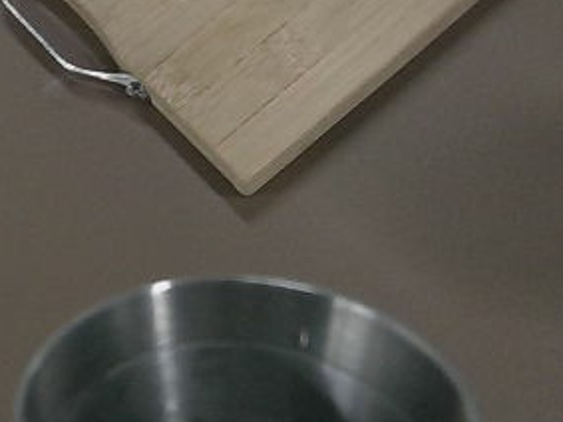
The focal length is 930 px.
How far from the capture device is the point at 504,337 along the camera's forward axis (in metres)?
0.361

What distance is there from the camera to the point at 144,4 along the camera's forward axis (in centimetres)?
39.1

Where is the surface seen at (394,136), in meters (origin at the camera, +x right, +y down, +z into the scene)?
(0.046, -0.031, 0.388)

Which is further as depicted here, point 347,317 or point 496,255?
point 496,255

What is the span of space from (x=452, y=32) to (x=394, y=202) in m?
0.081

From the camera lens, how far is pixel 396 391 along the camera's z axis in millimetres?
213

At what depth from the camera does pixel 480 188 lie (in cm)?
38.1

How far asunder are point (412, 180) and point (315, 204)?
0.131 feet

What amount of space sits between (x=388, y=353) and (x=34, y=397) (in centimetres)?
7.8

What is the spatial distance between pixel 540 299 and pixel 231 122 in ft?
0.438

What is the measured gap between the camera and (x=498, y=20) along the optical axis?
15.96 inches

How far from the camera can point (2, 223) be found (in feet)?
1.231

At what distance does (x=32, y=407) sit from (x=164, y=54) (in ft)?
0.710

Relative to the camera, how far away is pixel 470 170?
0.383m

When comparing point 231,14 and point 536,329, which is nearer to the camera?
point 536,329

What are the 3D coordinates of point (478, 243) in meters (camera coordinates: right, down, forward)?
(0.075, 0.012, 0.373)

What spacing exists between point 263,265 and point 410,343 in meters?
0.164

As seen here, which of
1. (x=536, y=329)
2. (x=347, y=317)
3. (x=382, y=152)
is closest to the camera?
(x=347, y=317)

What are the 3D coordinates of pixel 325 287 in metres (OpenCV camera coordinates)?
(0.017, 0.030, 0.370)

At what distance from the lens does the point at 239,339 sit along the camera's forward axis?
0.217 meters

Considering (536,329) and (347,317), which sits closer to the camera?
(347,317)

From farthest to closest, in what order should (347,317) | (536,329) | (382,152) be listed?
1. (382,152)
2. (536,329)
3. (347,317)

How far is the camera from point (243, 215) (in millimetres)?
377
